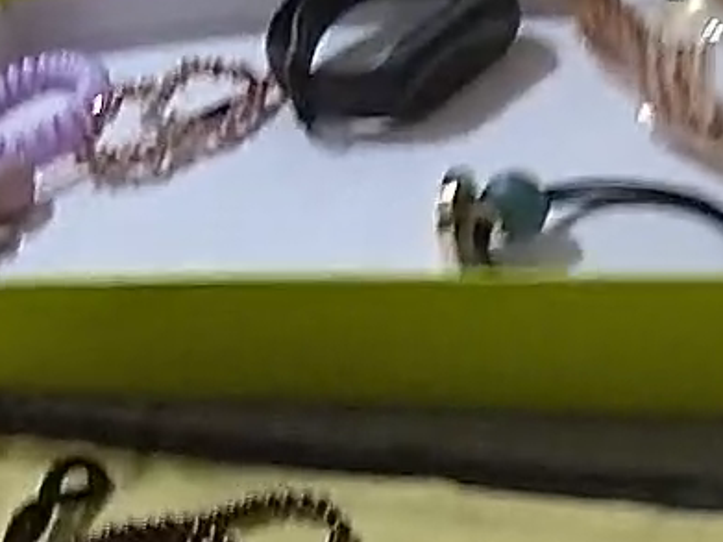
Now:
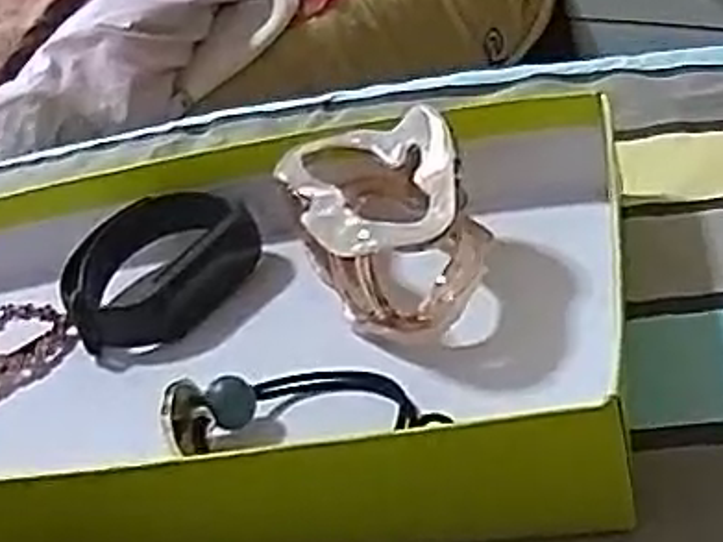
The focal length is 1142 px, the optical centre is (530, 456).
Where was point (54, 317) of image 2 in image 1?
[251, 77]
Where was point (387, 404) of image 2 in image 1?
[714, 235]
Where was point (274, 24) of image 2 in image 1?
out of view
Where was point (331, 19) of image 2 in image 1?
out of view
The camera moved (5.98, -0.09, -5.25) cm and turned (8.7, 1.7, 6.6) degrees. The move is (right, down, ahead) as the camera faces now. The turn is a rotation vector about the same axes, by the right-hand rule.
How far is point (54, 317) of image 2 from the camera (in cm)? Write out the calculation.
In image 1: (251, 77)
Lens distortion: too large to triangulate
Depth by eye: about 32.4 cm
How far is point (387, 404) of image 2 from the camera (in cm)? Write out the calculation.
In image 1: (714, 235)
Lens distortion: small
Corrected for the turn = (714, 235) rotated by (-8.7, -1.7, -6.6) degrees = (660, 394)
Disparity in x = 660 - 387 = 273 px
Pixels from centre = 660 - 530 = 130 px
Depth = (focal length * move right - pixels from centre * move ahead) / disparity = (1142 * 5.98 - 130 * (-5.25)) / 273 = (6829.16 - (-682.5)) / 273 = 7511.66 / 273 = 27.5 cm
